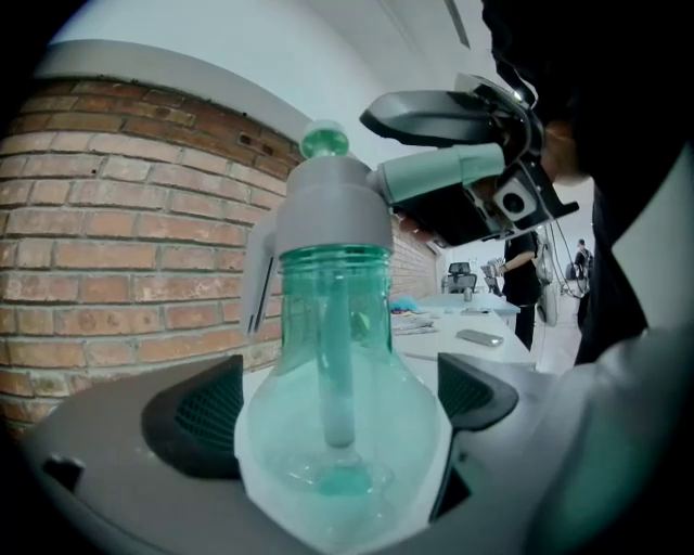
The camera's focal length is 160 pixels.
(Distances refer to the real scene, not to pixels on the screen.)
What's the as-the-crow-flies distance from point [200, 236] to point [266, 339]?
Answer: about 0.289 m
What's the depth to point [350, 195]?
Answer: about 0.070 m
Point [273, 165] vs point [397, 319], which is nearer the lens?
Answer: point [273, 165]
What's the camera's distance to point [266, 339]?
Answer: about 0.382 m
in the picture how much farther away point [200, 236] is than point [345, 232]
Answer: about 0.205 m
